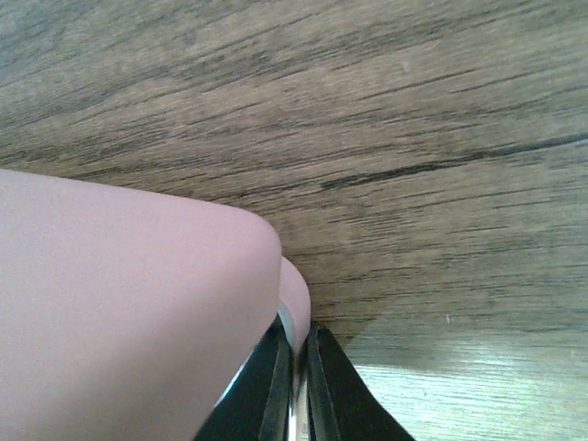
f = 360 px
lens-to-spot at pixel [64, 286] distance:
7 cm
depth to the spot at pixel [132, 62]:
8 cm
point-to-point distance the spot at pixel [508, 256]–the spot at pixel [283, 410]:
5 cm
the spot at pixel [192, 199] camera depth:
9 cm
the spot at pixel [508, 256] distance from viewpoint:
7 cm
